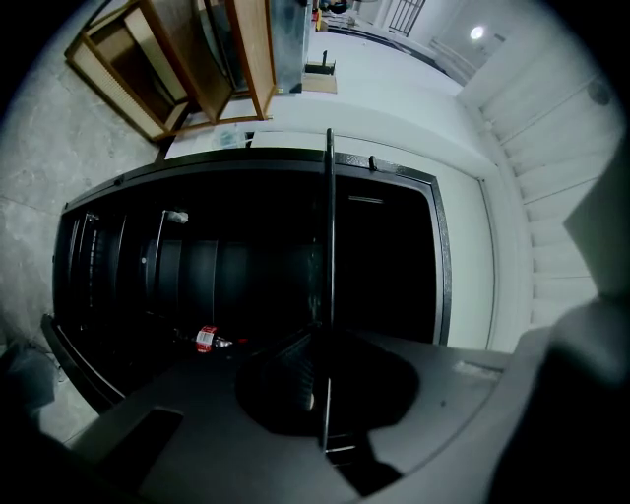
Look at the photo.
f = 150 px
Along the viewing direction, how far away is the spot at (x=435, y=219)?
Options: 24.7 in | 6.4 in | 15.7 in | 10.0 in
6.4 in

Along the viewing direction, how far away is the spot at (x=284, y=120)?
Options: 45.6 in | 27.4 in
27.4 in

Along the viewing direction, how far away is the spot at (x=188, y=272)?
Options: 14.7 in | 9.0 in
14.7 in

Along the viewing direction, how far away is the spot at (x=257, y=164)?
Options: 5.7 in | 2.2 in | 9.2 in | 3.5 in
5.7 in

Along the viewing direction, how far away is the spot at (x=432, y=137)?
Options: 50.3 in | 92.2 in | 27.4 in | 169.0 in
27.4 in

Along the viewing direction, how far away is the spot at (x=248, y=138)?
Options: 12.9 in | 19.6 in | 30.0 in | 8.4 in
30.0 in

